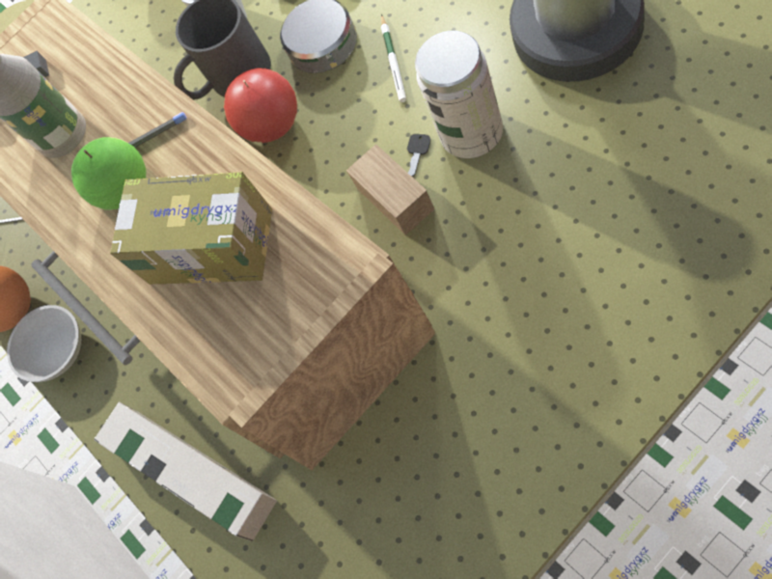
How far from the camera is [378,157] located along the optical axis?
92.8 centimetres

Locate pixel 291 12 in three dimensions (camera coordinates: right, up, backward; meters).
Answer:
(-0.109, 0.321, -1.043)

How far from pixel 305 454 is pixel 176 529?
158mm

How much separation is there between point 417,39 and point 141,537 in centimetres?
121.7

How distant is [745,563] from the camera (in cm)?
150.2

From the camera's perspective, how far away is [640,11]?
3.025ft

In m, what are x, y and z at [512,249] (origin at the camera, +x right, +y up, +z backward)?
(0.126, 0.040, -0.895)

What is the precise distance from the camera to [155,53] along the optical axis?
1123 mm

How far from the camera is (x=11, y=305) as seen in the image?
0.973 meters

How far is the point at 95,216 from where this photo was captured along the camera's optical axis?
2.731ft

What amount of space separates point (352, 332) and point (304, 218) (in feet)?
0.351

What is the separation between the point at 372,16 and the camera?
105.5 cm

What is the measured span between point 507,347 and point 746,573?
0.901 metres

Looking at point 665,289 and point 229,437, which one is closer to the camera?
point 665,289

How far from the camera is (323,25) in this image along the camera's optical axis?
1.023 metres

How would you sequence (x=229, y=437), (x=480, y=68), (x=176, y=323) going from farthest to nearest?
(x=229, y=437)
(x=480, y=68)
(x=176, y=323)

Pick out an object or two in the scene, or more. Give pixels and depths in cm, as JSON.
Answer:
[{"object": "can", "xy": [318, 36], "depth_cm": 101.9}, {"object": "block", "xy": [391, 189], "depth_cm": 91.0}]

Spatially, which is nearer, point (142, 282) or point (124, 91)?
point (142, 282)
